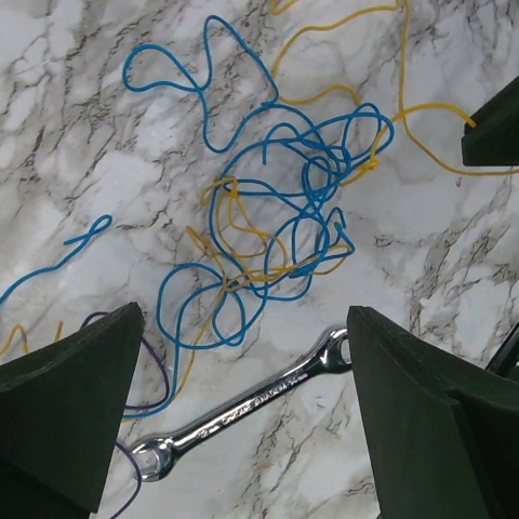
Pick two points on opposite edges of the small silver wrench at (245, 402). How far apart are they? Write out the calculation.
True span ≈ 13.0 cm
Opposite edges: (140, 464), (340, 348)
Span in pixels = √((340 - 140)² + (464 - 348)²) = 231 px
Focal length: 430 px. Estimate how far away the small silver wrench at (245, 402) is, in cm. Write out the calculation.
Distance = focal length · true span / span in pixels = 430 · 13.0 / 231 = 24.2 cm
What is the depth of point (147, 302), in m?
0.227
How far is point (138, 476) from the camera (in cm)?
22.9
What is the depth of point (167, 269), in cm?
22.9
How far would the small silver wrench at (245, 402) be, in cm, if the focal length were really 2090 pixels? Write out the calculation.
Distance = focal length · true span / span in pixels = 2090 · 13.0 / 231 = 117.6 cm
